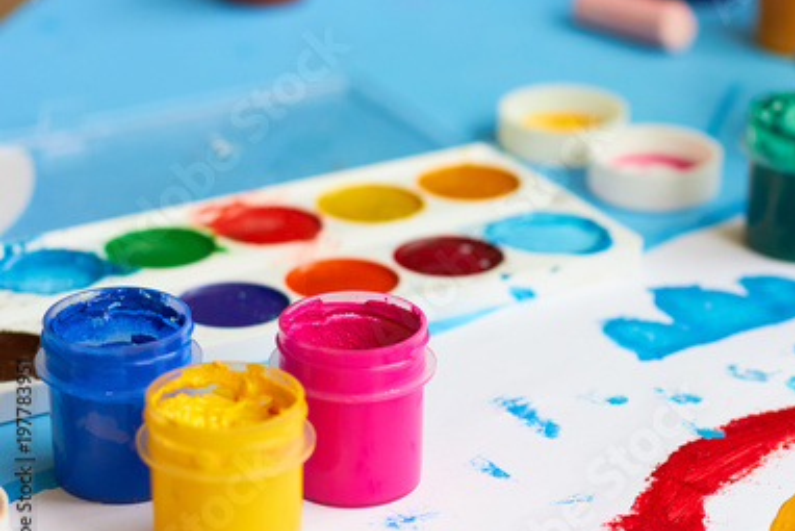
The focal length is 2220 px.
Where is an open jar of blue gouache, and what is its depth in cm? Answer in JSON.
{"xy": [109, 384], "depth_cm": 45.8}
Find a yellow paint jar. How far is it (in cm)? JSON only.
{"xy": [225, 471], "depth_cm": 43.7}
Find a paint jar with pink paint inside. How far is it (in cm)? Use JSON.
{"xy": [358, 392], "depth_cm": 46.2}
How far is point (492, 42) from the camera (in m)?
0.731
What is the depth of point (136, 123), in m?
0.654
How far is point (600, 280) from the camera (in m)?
0.568
